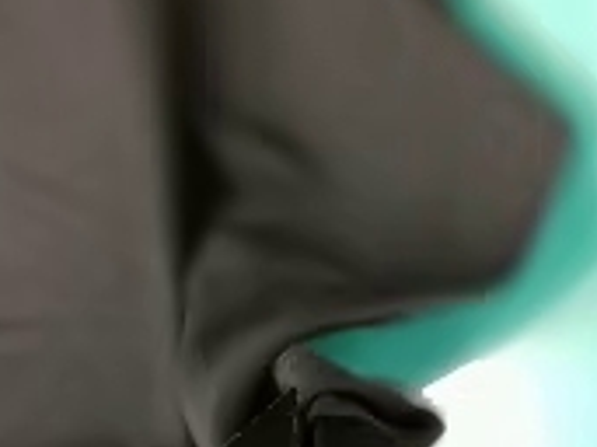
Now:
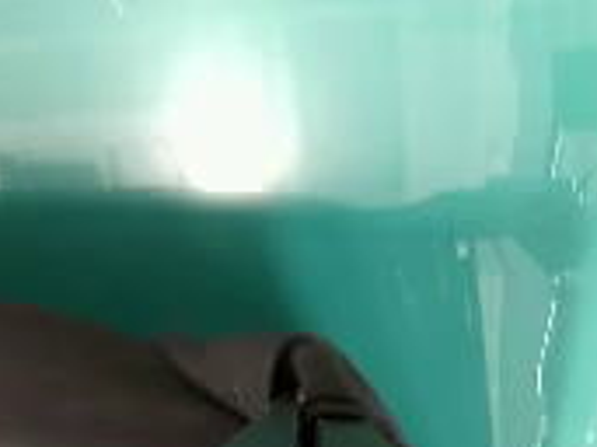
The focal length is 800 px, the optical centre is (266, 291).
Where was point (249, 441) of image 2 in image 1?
on the gripper
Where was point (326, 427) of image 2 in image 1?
on the gripper
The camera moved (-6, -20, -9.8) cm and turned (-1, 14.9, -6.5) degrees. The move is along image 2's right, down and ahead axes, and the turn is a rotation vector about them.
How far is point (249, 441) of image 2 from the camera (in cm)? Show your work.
Same point in image 1: it moves with the camera, so can't triangulate
Depth ~ 13.4 cm
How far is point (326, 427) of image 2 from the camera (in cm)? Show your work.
Same point in image 1: it moves with the camera, so can't triangulate
Depth ~ 14.0 cm
